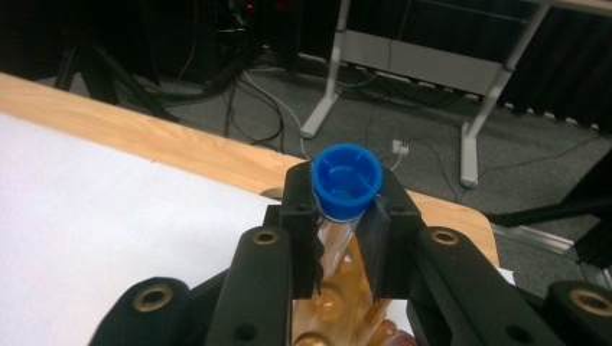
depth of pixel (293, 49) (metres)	1.58
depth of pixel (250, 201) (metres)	0.34
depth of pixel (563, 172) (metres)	1.51
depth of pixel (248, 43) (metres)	1.86
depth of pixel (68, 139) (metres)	0.38
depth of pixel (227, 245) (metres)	0.29
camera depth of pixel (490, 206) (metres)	1.29
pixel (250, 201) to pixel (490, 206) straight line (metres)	1.26
